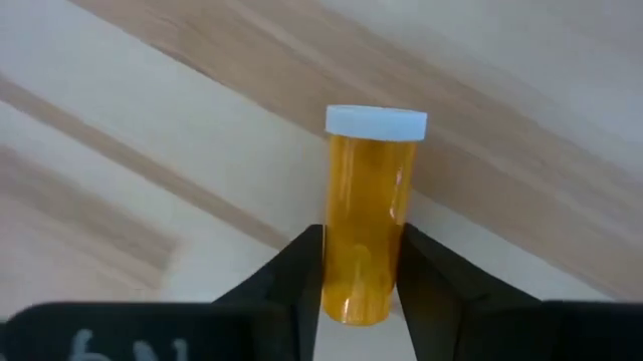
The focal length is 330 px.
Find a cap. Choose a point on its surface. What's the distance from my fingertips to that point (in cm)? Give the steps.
Where the fingertips would meet: at (357, 237), depth ≈ 10.9 cm
Cap: at (377, 123), depth ≈ 7.7 cm
Forward = object depth - fingertip depth = 7.7 - 10.9 = -3.2 cm
Right of the fingertips ≈ 0.2 cm
Down from the fingertips ≈ -3.3 cm
Distance = √(forward² + right² + down²) = √((-3.2)² + 0.2² + (-3.3)²) = 4.6 cm
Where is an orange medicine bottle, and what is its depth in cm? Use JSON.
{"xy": [369, 215], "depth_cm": 8.6}
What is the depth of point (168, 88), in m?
0.109
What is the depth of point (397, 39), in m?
0.096
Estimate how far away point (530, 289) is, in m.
0.115
